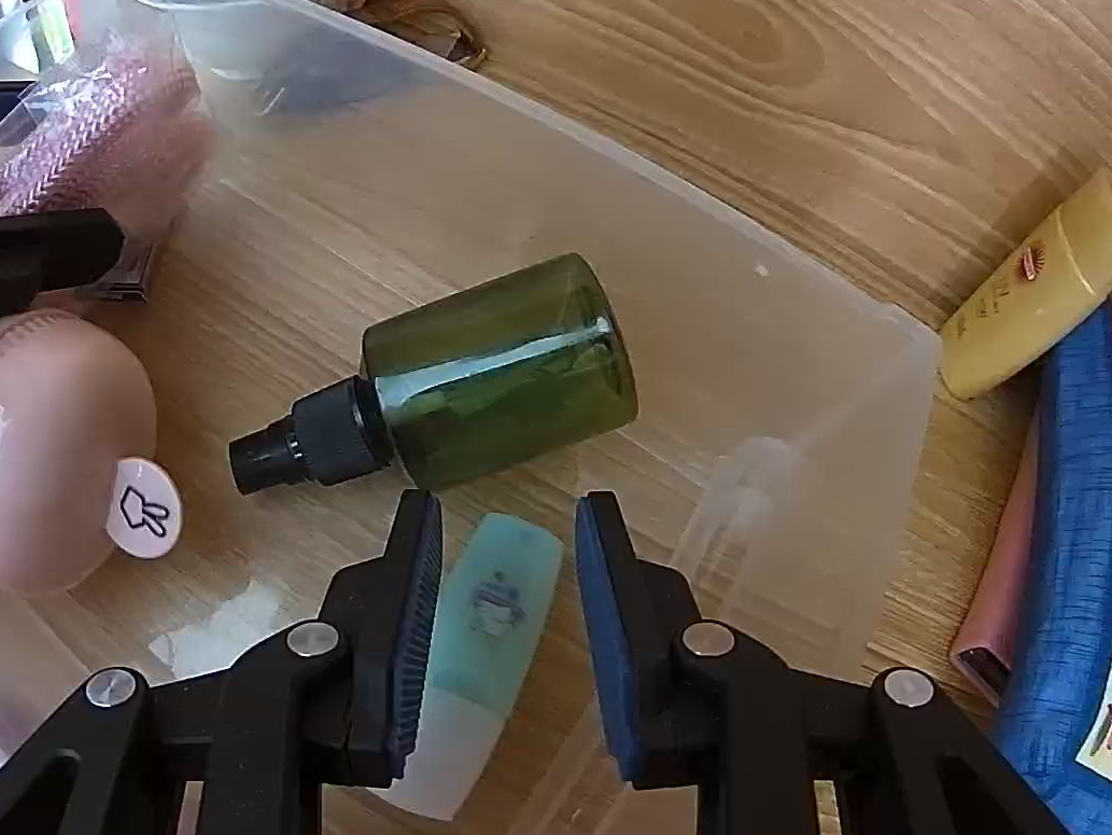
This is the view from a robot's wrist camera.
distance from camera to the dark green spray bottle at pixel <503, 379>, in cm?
Maybe 13.9 centimetres.
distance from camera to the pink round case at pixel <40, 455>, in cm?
Maybe 10.0 centimetres.
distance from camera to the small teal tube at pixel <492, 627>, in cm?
Maybe 13.2 centimetres.
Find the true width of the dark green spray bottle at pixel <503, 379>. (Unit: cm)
Probably around 4.0 centimetres.
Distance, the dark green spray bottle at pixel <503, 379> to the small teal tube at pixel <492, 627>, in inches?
Best guess: 2.1 inches.
